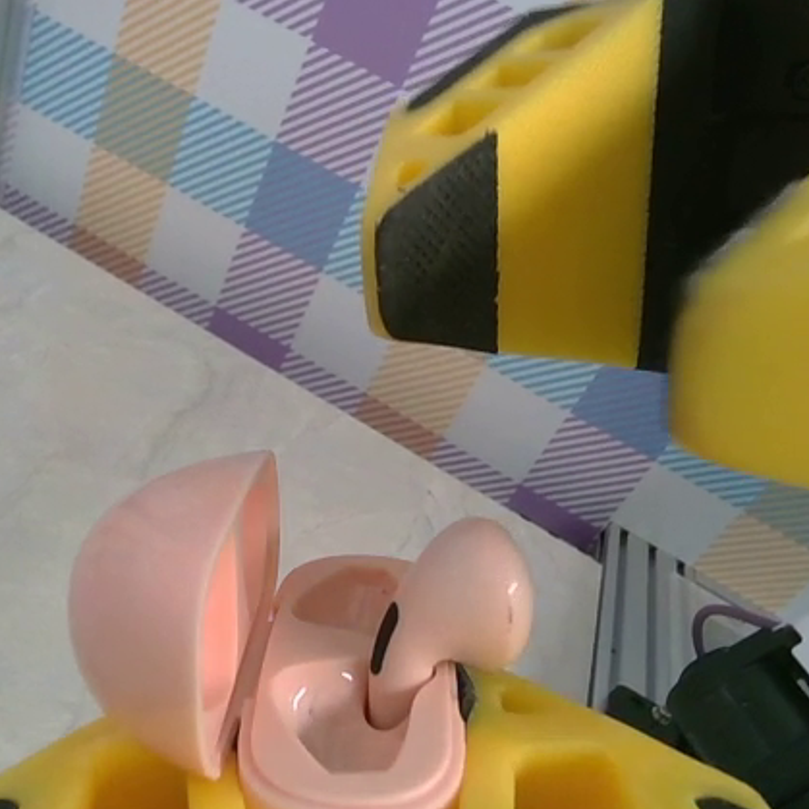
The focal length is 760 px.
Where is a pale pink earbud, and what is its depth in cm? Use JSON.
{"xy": [460, 611], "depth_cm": 7.2}
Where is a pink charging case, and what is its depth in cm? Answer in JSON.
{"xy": [194, 655], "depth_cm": 5.8}
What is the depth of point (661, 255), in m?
0.12
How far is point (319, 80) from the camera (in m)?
0.65
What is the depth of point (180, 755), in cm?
6.1
